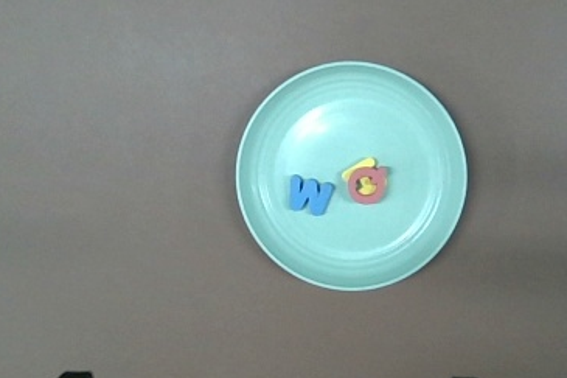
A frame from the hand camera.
(1) I'm about to grab the green plate. How wide is it, in millimeters? Just the number.
Solution: 200
(2) Kindly provide the distance between the small teal toy letter at x=311, y=192 and the green plate at x=342, y=114. Use millimeters. Just the number.
Solution: 75
(3) Estimate the camera's range to the green plate. Use millimeters. Just the number.
Solution: 539
